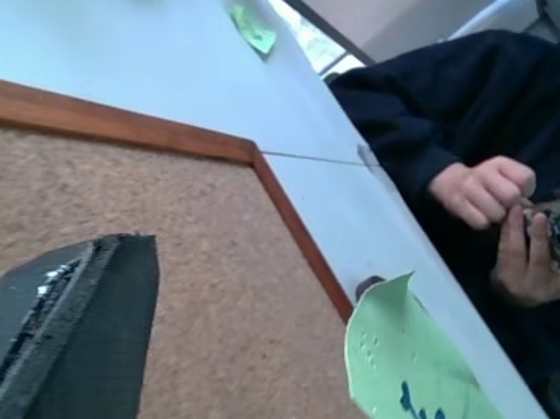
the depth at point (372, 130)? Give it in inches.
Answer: It's about 33.1 in away.
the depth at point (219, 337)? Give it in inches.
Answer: It's about 9.0 in away.
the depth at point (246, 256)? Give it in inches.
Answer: It's about 11.3 in away.
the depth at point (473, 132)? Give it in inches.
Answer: It's about 33.6 in away.
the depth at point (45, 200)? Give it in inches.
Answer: It's about 7.8 in away.
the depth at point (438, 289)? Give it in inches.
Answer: It's about 23.1 in away.
